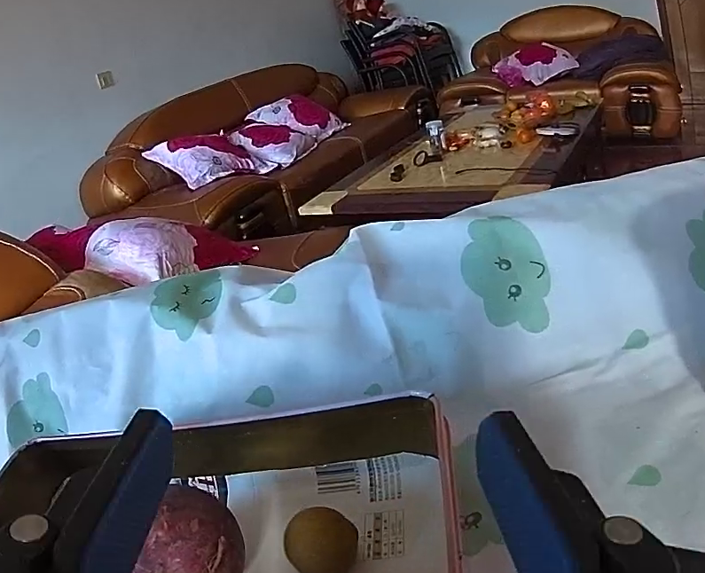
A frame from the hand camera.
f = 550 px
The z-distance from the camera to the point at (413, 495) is 0.21 m.
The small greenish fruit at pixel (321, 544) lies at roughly 0.18 m from the camera.
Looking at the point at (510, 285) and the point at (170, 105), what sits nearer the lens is the point at (510, 285).
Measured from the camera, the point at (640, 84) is 2.67 m away.
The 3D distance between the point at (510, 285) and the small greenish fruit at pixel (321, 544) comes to 0.15 m.
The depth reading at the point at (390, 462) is 0.22 m.
